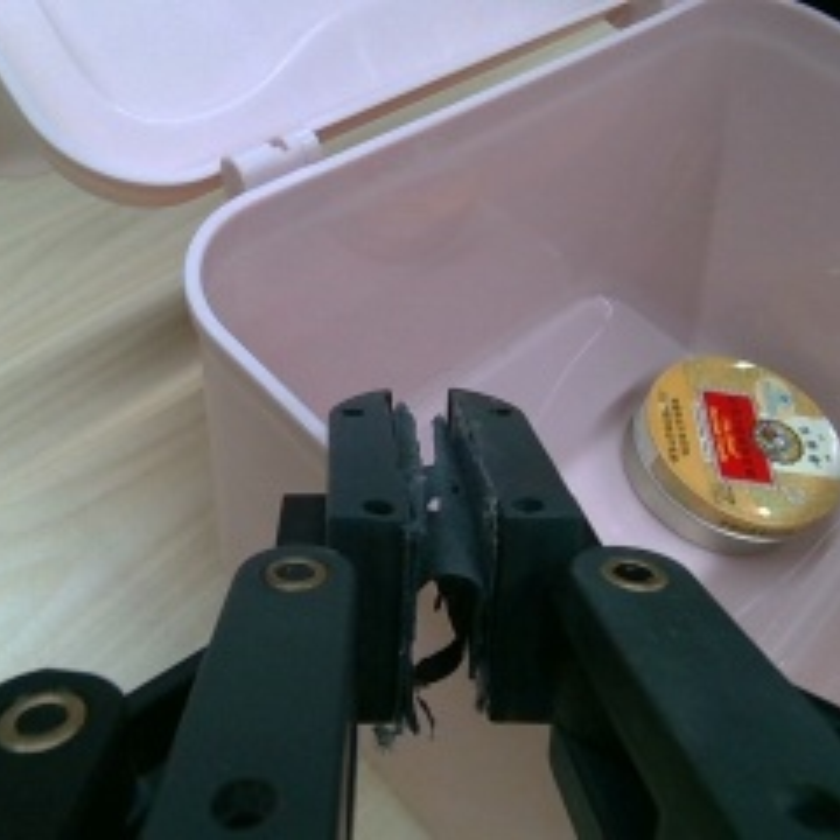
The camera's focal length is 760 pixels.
<question>Taking min over x of the image's centre point and the round gold tin near column 736, row 460, which would be picked, the centre or the object?
A. the object
B. the centre</question>
<answer>B. the centre</answer>
<question>To move the box near column 729, row 187 toward the middle of the image, do I slide it left or right?
A. left
B. right</question>
<answer>A. left</answer>
